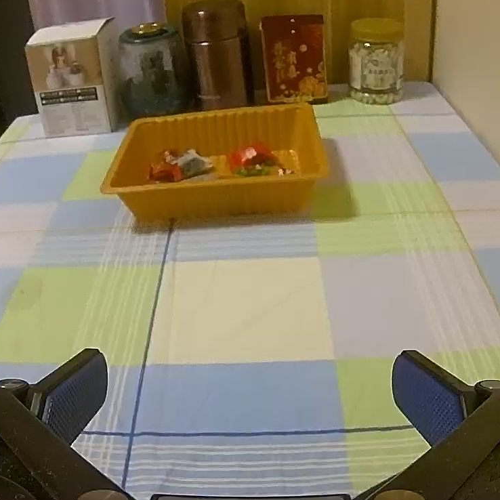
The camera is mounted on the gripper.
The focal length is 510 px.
The tray has a depth from the camera of 60.1 centimeters.
The tray has a width of 27.4 centimeters.
